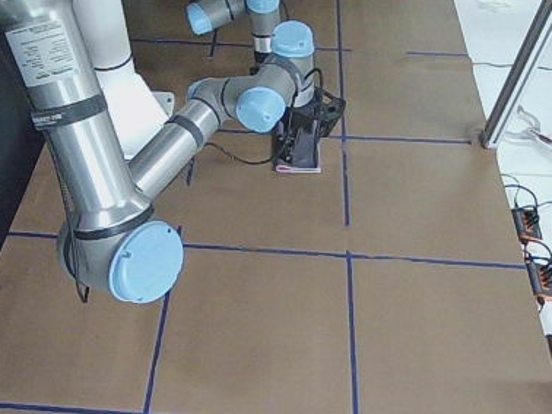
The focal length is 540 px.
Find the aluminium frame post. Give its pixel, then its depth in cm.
(538, 46), 118.5 cm
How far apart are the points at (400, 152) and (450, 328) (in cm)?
52.2
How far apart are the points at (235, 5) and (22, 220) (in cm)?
75.0
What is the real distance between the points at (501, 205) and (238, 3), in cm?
82.4
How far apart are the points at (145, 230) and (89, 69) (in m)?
0.207
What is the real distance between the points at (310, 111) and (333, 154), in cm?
37.3
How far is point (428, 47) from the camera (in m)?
1.709
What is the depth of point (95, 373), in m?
1.068
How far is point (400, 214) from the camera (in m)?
1.307
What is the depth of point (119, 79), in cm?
130.5
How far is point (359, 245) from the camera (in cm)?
125.4
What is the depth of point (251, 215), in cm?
130.4
